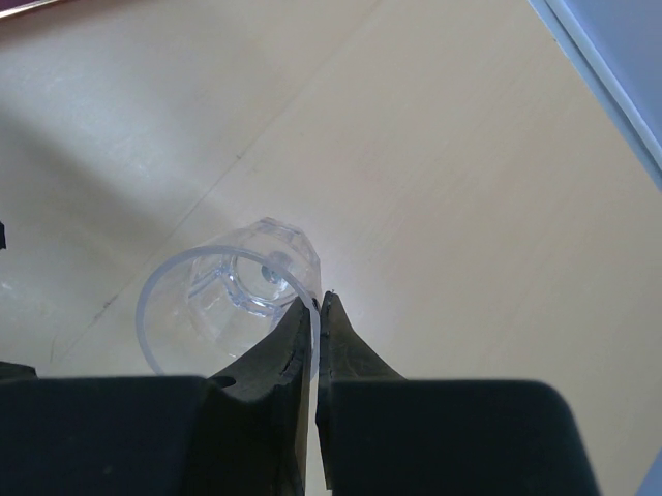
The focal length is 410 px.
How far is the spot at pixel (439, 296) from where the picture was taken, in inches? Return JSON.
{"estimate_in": 14.6}

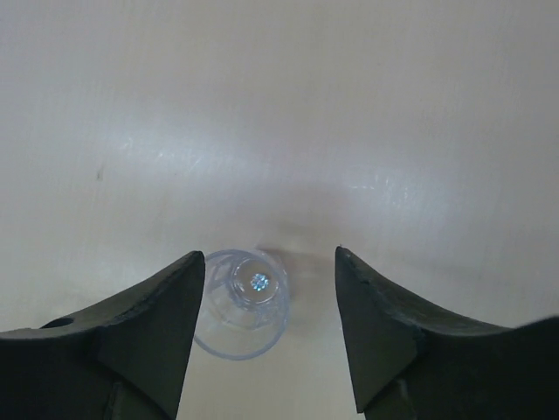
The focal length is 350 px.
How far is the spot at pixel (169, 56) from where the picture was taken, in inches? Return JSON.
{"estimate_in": 10.5}

